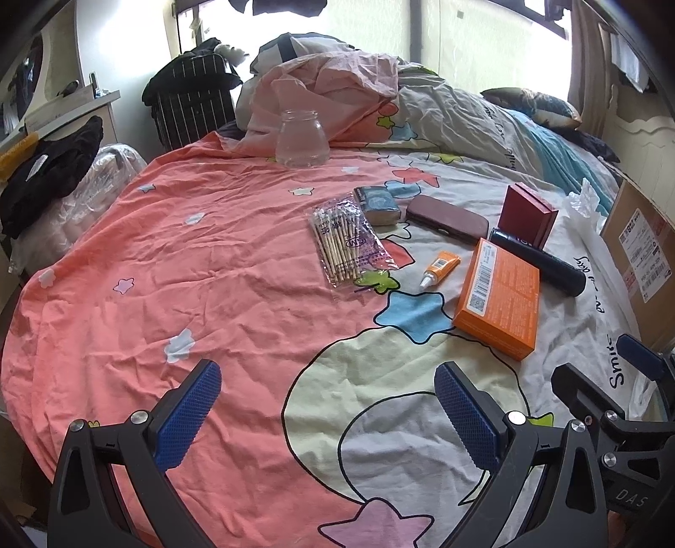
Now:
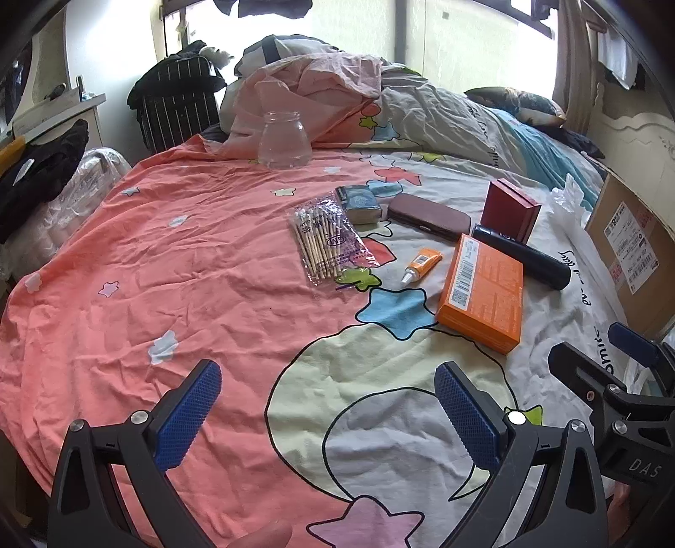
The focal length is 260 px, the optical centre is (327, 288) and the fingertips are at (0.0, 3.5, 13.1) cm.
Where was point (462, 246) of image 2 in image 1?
[480, 251]
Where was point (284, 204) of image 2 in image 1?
[302, 203]
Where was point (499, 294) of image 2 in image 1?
[515, 300]
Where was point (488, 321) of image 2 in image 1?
[504, 326]
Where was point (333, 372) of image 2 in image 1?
[351, 375]
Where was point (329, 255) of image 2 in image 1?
[348, 256]
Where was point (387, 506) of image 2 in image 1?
[399, 508]
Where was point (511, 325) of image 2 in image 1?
[526, 332]
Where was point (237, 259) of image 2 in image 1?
[255, 259]
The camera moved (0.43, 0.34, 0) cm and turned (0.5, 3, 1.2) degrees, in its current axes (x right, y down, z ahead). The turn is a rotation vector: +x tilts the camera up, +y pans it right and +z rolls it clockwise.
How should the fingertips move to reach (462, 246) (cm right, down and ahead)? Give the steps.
In image 1: (480, 251)
Lens distortion: too large to triangulate
Depth ≈ 22.2 cm
Right of the camera ≈ 12.9 cm
Down from the camera ≈ -4.1 cm
Offset = (right, down, depth) - fingertips = (12.9, -4.1, 22.2) - (0.0, 3.5, 13.1) = (12.9, -7.6, 9.1) cm
Is that point where the fingertips would close? no
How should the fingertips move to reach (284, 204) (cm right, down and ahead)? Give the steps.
In image 1: (302, 203)
Lens distortion: small
With the camera's turn undone = (302, 203) rotated by (-0.5, -3, -1.2) degrees = (287, 206)
Disparity in x = 287 - 284 = 3 px, too small to triangulate
Depth ≈ 31.5 cm
Right of the camera ≈ -5.5 cm
Down from the camera ≈ -10.8 cm
Offset = (right, down, depth) - fingertips = (-5.5, -10.8, 31.5) - (0.0, 3.5, 13.1) = (-5.5, -14.3, 18.4) cm
Is that point where the fingertips would close? no
